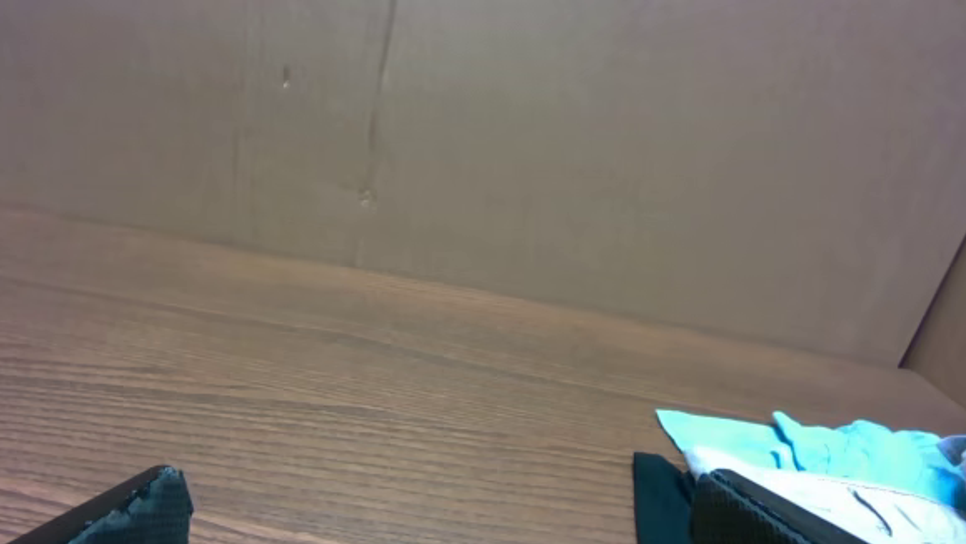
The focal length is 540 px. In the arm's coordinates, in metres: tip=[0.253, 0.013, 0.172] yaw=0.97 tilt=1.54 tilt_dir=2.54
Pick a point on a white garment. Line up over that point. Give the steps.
White garment: pixel (913, 526)
Going straight down, the gripper lands: below the image
Error right in the image ~ 0.350 m
Error up in the image ~ 0.189 m
Image right, in the arm's axes = (cos(yaw), sin(yaw)) = (cos(0.97), sin(0.97)) = (0.565, 0.825)
Image up, in the arm's axes = (-sin(yaw), cos(yaw)) = (-0.825, 0.565)
Move = error right * image right + error up * image up = 0.350 * (0.565, 0.825) + 0.189 * (-0.825, 0.565) = (0.042, 0.396) m
New position = tip + move = (0.253, 0.013) + (0.042, 0.396) = (0.295, 0.409) m
Length of the move = sqrt(0.042**2 + 0.396**2) = 0.398 m
Lined up to begin with (within 0.02 m)? 0.398 >= 0.02, so no
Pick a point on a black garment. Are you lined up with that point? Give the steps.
Black garment: pixel (656, 526)
Going straight down, the gripper lands: below the image
Error right in the image ~ 0.171 m
Error up in the image ~ 0.178 m
Image right, in the arm's axes = (cos(yaw), sin(yaw)) = (cos(0.97), sin(0.97)) = (0.565, 0.825)
Image up, in the arm's axes = (-sin(yaw), cos(yaw)) = (-0.825, 0.565)
Move = error right * image right + error up * image up = 0.171 * (0.565, 0.825) + 0.178 * (-0.825, 0.565) = (-0.050, 0.242) m
New position = tip + move = (0.253, 0.013) + (-0.050, 0.242) = (0.203, 0.255) m
Length of the move = sqrt((-0.050)**2 + 0.242**2) = 0.247 m
Lined up (within 0.02 m)? 0.247 >= 0.02, so no
